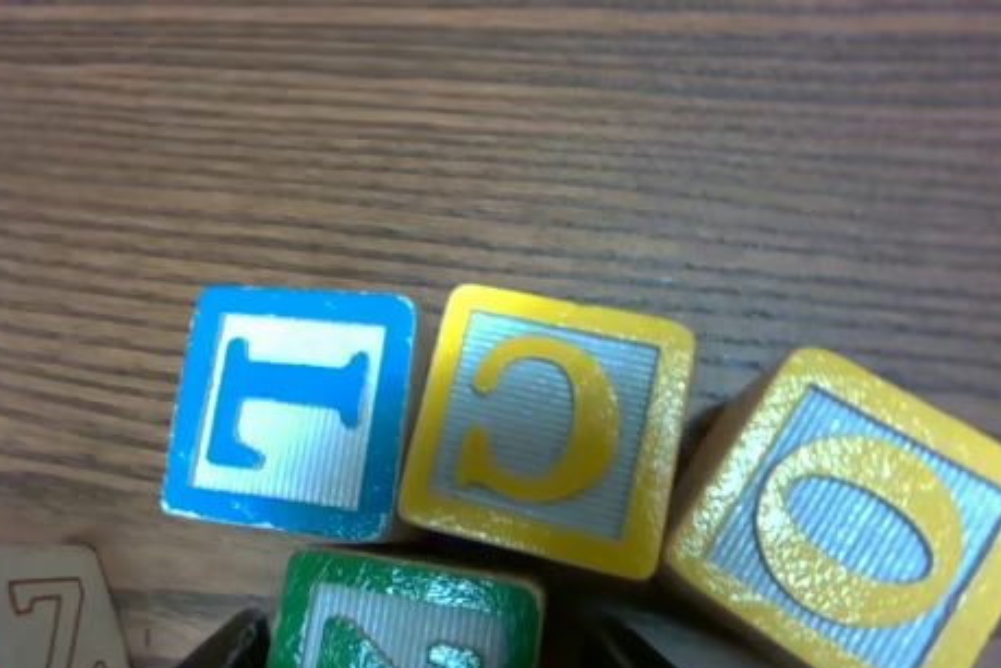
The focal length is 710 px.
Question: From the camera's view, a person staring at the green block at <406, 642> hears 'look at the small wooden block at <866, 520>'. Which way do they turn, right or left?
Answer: Right

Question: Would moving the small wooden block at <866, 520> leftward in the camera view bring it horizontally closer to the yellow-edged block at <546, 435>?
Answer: Yes

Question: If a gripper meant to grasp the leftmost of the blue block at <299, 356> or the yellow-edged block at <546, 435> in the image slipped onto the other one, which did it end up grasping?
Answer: The yellow-edged block

